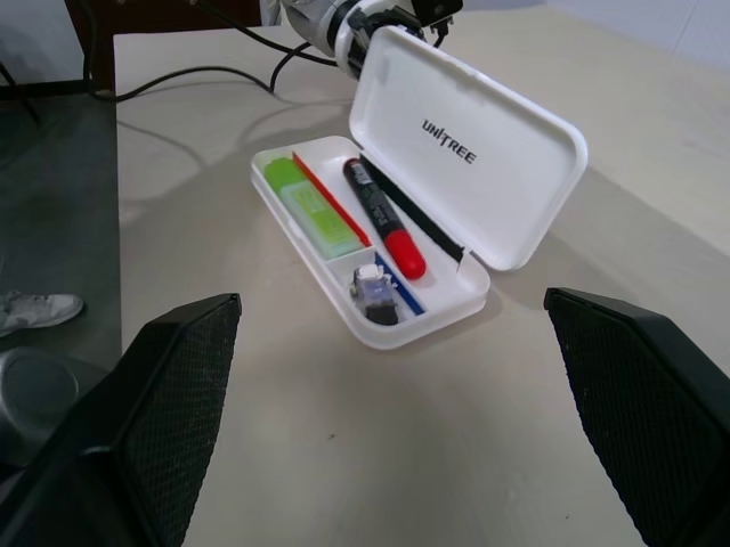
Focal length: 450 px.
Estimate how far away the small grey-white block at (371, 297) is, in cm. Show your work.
Actual size ≈ 2.3 cm
Edge pixels: (355, 302), (392, 291)
Apparent size = √((392 − 355)² + (302 − 291)²) = 39 px
Depth = focal length × actual size ÷ apparent size = 450 × 2.3 ÷ 39 = 26.5 cm
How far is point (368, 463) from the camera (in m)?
0.20
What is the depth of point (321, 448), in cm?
20.1
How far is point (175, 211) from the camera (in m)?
0.33
